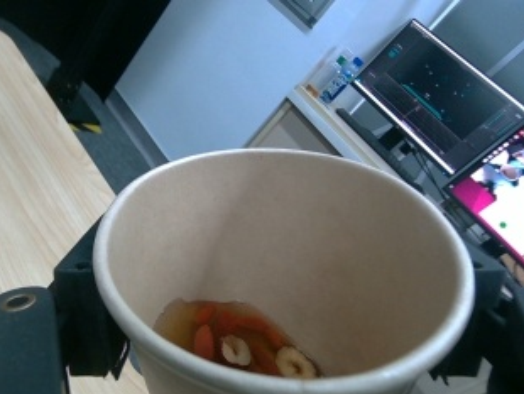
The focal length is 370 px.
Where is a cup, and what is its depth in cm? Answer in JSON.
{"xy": [288, 232], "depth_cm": 11.4}
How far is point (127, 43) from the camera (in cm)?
152.5
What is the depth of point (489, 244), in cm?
141.3
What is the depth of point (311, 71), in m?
1.347
